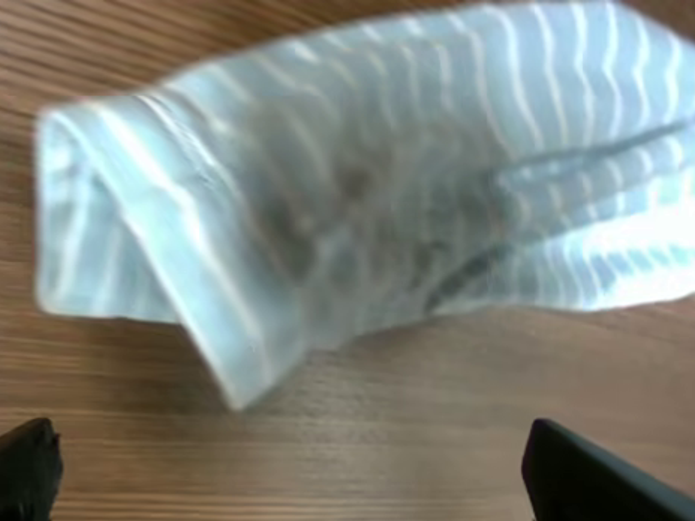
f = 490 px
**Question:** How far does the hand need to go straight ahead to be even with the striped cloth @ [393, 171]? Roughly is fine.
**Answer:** Counting only the direction the gripper points, the striped cloth @ [393, 171] is ahead of the jaw tips by 0.07 m.

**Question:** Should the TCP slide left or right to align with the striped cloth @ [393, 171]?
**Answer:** Horizontally, the striped cloth @ [393, 171] is offset from the gripper to the right.

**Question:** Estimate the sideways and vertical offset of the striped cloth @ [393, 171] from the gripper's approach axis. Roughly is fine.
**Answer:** The in-plane displacement from the gripper axis to the striped cloth @ [393, 171] amounts to 0.03 m to the right and 0.04 m up.

